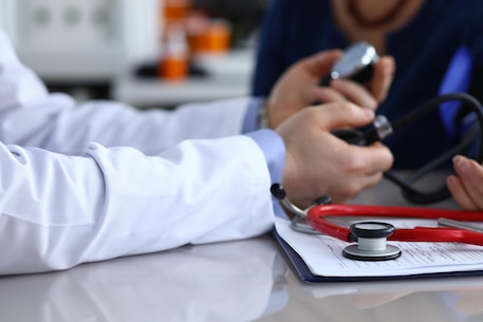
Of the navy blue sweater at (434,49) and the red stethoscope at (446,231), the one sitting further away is the navy blue sweater.
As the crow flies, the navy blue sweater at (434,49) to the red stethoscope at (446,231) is 2.0 feet.
